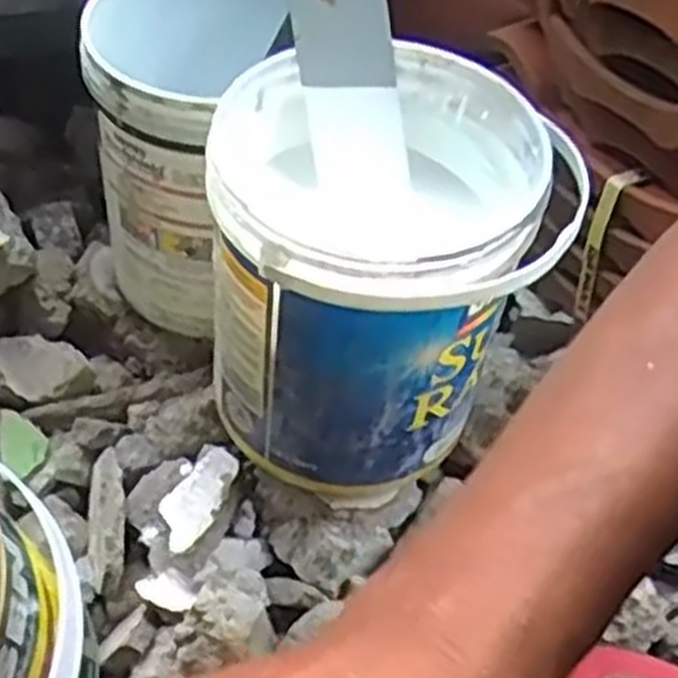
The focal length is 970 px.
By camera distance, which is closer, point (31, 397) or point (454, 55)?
point (454, 55)

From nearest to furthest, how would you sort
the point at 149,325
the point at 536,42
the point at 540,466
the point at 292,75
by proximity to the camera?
the point at 540,466
the point at 292,75
the point at 536,42
the point at 149,325

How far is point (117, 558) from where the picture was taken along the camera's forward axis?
22.98 inches

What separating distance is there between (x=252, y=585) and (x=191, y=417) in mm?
114

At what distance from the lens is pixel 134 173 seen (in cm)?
60.3

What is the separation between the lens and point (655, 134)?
0.567 m

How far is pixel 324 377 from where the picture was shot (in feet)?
1.671

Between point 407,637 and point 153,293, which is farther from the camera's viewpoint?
point 153,293

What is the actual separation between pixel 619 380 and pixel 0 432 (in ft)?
1.705

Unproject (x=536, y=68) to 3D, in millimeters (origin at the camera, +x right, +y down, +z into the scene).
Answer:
(131, -180, 656)

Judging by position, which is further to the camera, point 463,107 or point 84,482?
point 84,482

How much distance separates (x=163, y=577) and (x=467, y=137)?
0.318m

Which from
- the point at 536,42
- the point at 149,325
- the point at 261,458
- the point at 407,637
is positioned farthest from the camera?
the point at 149,325

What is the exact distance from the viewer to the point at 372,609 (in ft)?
0.767

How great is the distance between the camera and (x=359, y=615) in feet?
0.766

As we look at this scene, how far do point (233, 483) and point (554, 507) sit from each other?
1.323 feet

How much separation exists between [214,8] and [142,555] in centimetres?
37.7

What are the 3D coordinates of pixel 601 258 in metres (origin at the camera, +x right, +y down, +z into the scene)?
(0.167, -0.051, 0.631)

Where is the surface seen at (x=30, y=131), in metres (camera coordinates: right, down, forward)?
(-0.298, -0.200, 0.924)

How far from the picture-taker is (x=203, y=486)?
0.602m

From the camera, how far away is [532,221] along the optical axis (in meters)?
0.481

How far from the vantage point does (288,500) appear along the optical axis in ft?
2.033
